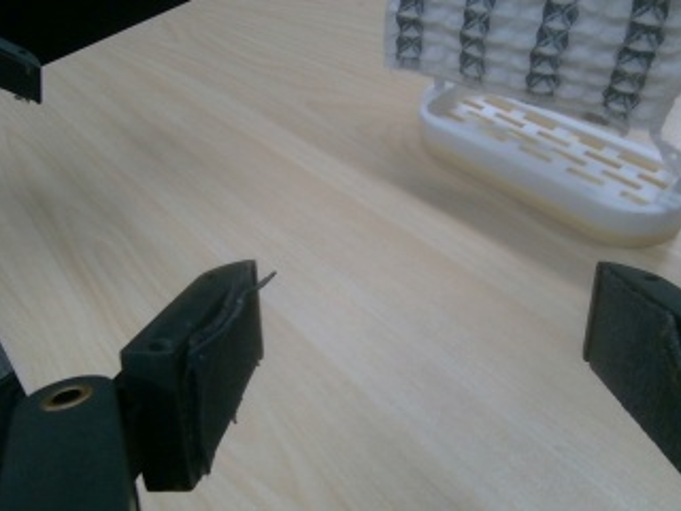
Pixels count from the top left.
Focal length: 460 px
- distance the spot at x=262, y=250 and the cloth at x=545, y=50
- 17.4 centimetres
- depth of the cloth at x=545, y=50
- 19.4 centimetres
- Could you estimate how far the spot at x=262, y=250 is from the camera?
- 26.5 centimetres
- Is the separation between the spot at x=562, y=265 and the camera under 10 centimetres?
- nope
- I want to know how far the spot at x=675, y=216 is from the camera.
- 20.2 centimetres
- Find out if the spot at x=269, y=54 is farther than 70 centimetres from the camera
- nope
